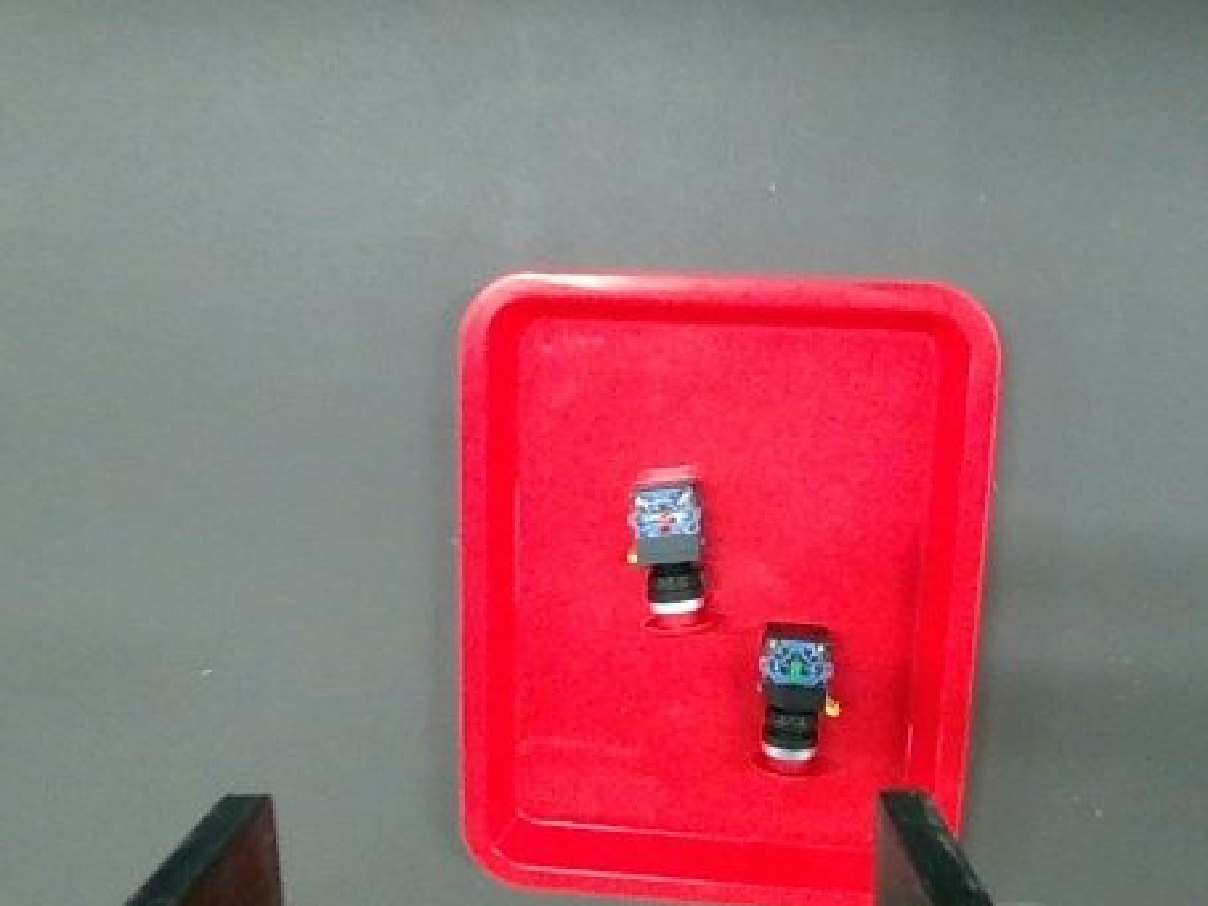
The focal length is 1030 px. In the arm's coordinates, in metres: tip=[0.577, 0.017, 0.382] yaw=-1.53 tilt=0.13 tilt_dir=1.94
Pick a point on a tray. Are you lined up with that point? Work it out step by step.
Tray: at (561, 617)
Where the gripper would land: (713, 495)
Error right in the picture ~ -0.084 m
Error up in the picture ~ -0.069 m
Picture right, in the arm's axes = (cos(yaw), sin(yaw)) = (cos(-1.53), sin(-1.53)) = (0.041, -0.999)
Picture up, in the arm's axes = (-sin(yaw), cos(yaw)) = (0.999, 0.041)
Move = error right * picture right + error up * picture up = -0.084 * (0.041, -0.999) + (-0.069) * (0.999, 0.041) = (-0.072, 0.081) m
Goal = tip + move = (0.577, 0.017) + (-0.072, 0.081) = (0.505, 0.098) m
Distance to move = sqrt((-0.072)**2 + 0.081**2) = 0.108 m
Lined up (within 0.02 m)? 0.108 >= 0.02, so no
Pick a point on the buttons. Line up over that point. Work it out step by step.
Buttons: at (670, 540)
Where the gripper would land: (713, 495)
Error right in the picture ~ -0.020 m
Error up in the picture ~ -0.020 m
Picture right, in the arm's axes = (cos(yaw), sin(yaw)) = (cos(-1.53), sin(-1.53)) = (0.041, -0.999)
Picture up, in the arm's axes = (-sin(yaw), cos(yaw)) = (0.999, 0.041)
Move = error right * picture right + error up * picture up = -0.020 * (0.041, -0.999) + (-0.020) * (0.999, 0.041) = (-0.021, 0.019) m
Goal = tip + move = (0.577, 0.017) + (-0.021, 0.019) = (0.556, 0.036) m
Distance to move = sqrt((-0.021)**2 + 0.019**2) = 0.028 m
Lined up already (within 0.02 m)? 0.028 >= 0.02, so no
